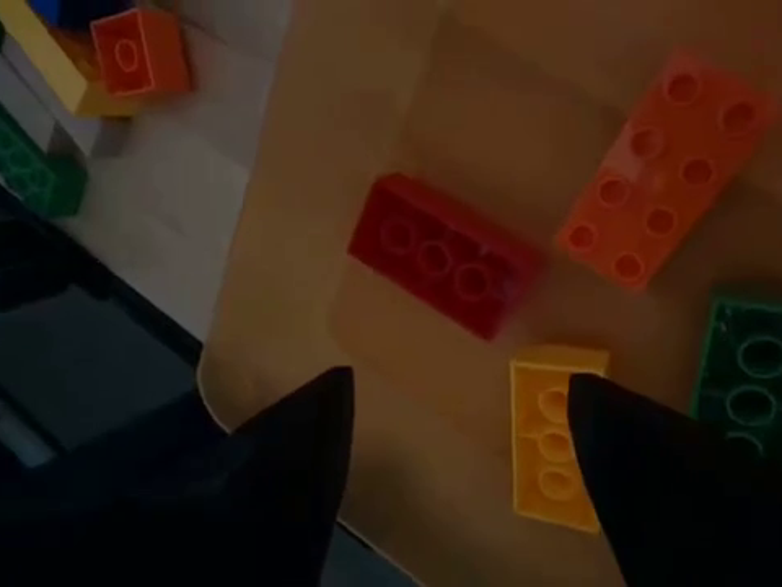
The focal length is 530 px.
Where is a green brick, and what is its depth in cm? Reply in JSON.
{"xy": [773, 341], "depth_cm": 15.0}
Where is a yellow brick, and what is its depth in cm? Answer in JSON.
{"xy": [551, 499], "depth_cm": 20.0}
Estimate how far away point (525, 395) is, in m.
0.193
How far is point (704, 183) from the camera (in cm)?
14.5
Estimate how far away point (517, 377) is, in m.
0.189
